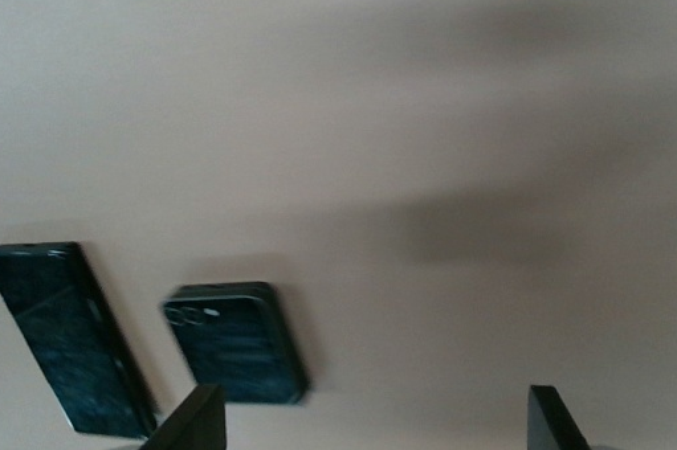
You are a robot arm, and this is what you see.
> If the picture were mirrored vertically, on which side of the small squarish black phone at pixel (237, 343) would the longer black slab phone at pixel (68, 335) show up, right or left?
left
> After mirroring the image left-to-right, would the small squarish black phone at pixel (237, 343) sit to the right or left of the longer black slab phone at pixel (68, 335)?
left
